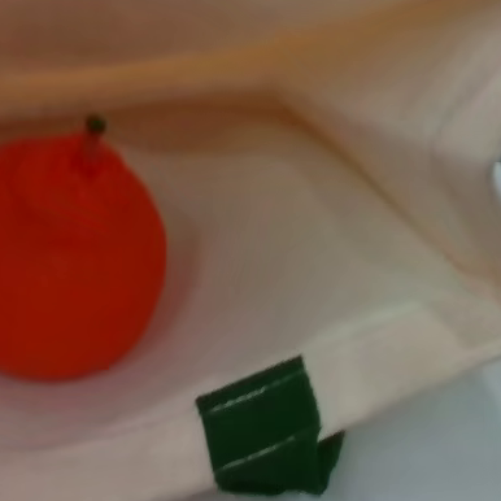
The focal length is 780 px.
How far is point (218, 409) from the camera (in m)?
0.259
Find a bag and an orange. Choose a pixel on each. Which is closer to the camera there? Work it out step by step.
Bag: pixel (277, 168), depth ≈ 35.5 cm
Orange: pixel (39, 265), depth ≈ 25.5 cm
Depths: 25.5 < 35.5
Answer: orange
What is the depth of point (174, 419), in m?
0.266
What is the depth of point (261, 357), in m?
0.286
